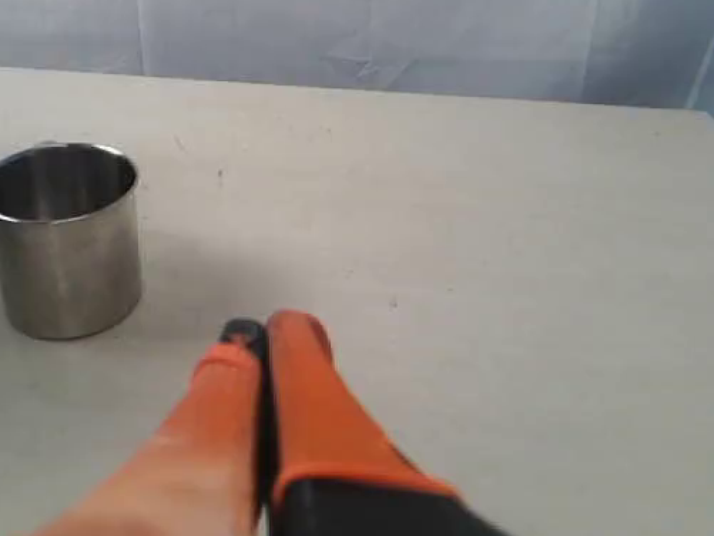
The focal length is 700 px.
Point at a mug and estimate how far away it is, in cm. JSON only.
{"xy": [63, 240], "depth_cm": 35.8}
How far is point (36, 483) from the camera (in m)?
0.318
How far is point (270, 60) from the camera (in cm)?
74.8
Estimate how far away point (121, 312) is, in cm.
40.8
